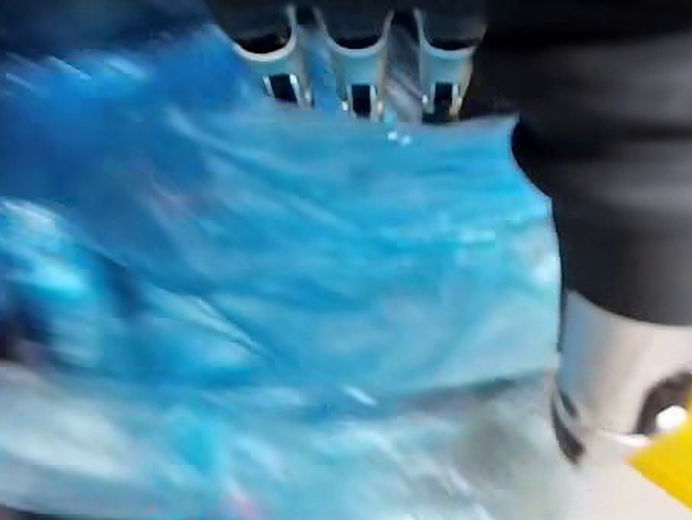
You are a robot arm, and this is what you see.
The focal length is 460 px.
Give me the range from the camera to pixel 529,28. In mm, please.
50 mm.
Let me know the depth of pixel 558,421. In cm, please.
10.9 cm.
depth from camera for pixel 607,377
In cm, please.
8.4 cm.
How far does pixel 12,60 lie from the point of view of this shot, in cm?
15.2 cm.
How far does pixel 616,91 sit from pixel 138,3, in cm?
15.1 cm.
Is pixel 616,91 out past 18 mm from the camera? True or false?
True.
